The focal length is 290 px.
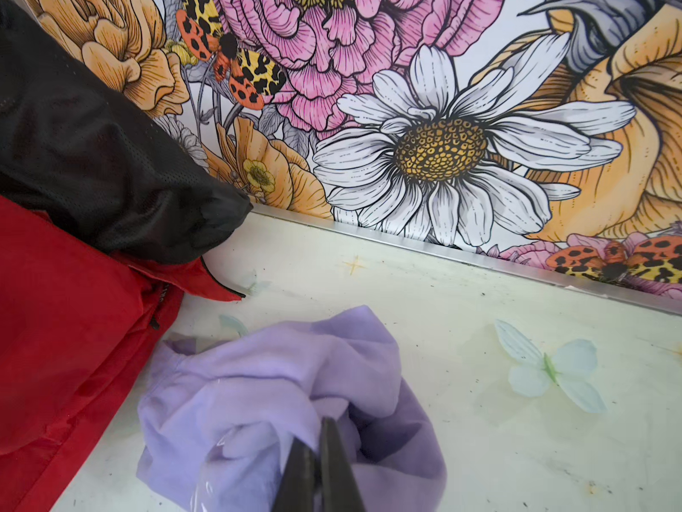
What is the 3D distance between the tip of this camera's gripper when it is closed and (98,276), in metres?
0.217

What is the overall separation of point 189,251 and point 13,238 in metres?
0.119

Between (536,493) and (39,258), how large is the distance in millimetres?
425

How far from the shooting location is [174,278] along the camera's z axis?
290 millimetres

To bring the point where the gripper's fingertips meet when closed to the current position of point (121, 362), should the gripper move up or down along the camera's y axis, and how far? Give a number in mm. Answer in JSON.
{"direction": "down", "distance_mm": 42}

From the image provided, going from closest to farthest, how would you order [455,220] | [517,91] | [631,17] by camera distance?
[631,17] < [517,91] < [455,220]

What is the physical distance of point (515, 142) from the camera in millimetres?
341

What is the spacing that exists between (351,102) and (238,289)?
27.4 cm

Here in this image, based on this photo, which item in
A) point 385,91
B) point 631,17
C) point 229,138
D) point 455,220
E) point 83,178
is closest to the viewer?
point 83,178

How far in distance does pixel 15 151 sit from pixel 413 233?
44.7 cm

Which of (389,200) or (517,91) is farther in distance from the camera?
(389,200)

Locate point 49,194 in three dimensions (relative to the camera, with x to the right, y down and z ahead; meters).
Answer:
(-0.203, -0.040, 0.184)

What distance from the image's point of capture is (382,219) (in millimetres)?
477

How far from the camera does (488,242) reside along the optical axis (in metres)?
0.445

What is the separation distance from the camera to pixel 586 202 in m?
0.362

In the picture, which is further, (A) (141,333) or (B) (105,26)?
(B) (105,26)

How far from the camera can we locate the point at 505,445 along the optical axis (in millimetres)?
284

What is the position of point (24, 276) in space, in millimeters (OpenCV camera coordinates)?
(-192, 11, 157)

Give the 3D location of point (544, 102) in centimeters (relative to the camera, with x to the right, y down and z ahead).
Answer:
(20.0, -14.1, 31.0)

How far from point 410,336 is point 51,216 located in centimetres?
35.6

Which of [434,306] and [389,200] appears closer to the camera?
[434,306]

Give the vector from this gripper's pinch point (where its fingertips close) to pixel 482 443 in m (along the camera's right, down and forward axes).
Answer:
(0.146, 0.116, 0.193)

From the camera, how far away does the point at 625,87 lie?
28.6cm

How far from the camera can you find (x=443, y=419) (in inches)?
11.68

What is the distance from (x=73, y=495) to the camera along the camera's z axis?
243 millimetres

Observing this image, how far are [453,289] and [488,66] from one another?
236 millimetres

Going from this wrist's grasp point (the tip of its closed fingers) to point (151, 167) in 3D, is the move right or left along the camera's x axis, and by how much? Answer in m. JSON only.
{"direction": "left", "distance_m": 0.136}
